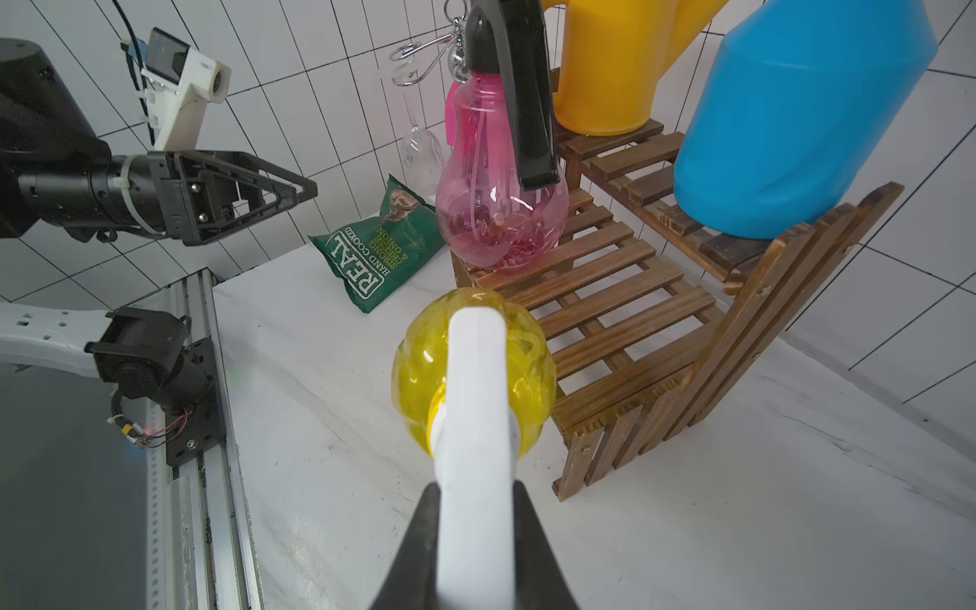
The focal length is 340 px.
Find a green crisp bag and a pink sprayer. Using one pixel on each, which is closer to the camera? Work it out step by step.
Green crisp bag: at (377, 250), depth ≈ 62.8 cm
Pink sprayer: at (503, 195), depth ≈ 32.2 cm
Comparison: 32.2 < 62.8
Closer: pink sprayer
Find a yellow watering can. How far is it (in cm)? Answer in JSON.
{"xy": [628, 39], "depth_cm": 28.1}
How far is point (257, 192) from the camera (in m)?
0.30
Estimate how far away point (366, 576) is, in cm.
36.0
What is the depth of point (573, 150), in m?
0.33
